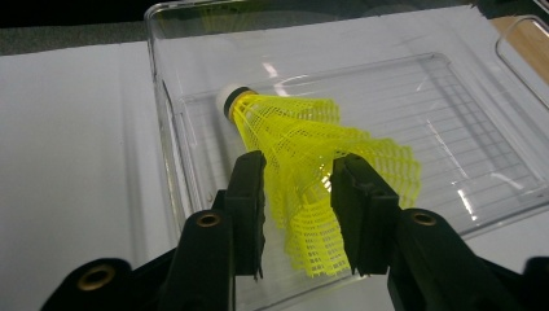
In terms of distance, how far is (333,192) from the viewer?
10.3 cm

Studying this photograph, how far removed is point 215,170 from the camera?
0.628ft

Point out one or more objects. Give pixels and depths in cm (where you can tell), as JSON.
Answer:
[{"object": "yellow shuttlecock", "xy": [311, 156], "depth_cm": 12.9}, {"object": "clear tray", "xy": [455, 123]}]

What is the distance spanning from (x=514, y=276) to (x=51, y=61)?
0.965 ft

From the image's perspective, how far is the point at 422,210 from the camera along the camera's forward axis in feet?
0.242

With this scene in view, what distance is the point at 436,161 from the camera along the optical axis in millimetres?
212

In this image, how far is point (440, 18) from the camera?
0.298m

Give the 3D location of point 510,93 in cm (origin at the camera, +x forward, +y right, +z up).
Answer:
(25.6, 21.8, 5.8)

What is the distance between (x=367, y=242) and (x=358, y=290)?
10.7cm

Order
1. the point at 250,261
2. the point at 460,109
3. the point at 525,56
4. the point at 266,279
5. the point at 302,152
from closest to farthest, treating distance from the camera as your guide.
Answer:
the point at 250,261
the point at 302,152
the point at 266,279
the point at 460,109
the point at 525,56

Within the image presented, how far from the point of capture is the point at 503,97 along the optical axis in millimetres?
253

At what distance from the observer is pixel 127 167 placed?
186 millimetres

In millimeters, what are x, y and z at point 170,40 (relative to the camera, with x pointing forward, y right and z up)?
(243, -89, 101)

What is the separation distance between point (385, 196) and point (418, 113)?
0.619 feet

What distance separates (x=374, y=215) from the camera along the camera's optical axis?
7.5 cm

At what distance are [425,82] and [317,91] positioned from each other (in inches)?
4.04

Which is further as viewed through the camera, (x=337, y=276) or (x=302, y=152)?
(x=337, y=276)

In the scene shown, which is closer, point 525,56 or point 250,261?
point 250,261
